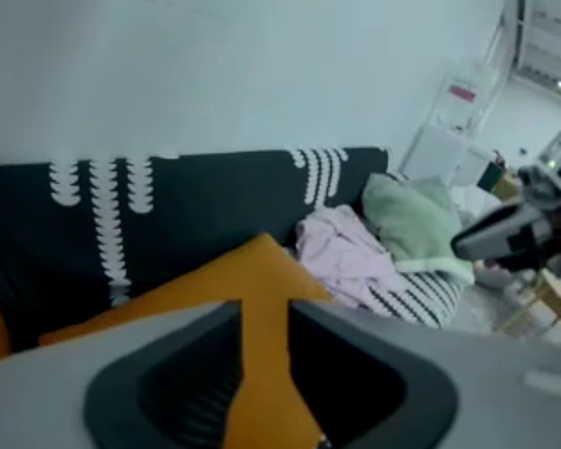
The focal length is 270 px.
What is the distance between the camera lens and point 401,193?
53.08 inches

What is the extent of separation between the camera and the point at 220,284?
0.629 m

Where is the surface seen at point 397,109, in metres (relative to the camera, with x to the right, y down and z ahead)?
(0.671, -0.624, 1.387)

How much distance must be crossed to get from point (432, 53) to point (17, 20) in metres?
1.794

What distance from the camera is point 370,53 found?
35.61 inches

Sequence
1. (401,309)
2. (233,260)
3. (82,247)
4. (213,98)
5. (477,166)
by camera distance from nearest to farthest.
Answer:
(82,247)
(213,98)
(233,260)
(401,309)
(477,166)

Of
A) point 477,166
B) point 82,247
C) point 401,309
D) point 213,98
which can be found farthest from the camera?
point 477,166

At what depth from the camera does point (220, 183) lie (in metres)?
0.718

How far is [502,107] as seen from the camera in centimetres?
483.5

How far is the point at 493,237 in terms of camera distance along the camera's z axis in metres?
0.250

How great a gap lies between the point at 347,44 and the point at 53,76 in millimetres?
857

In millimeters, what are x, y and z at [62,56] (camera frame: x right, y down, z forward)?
(-360, -264, 310)

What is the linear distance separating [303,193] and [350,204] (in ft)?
1.467

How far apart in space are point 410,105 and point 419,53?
1.161 feet

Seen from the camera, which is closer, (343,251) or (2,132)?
(2,132)

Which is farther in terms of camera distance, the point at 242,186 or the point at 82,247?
the point at 242,186

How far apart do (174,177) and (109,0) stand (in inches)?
15.67

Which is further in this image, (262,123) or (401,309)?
(401,309)

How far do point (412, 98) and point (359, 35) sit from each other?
2.676ft

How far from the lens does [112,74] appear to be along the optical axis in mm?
395

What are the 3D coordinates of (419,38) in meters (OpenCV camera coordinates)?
(0.721, -0.888, 1.093)

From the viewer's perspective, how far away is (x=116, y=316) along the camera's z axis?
49.9 cm

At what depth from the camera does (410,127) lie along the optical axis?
1694 millimetres
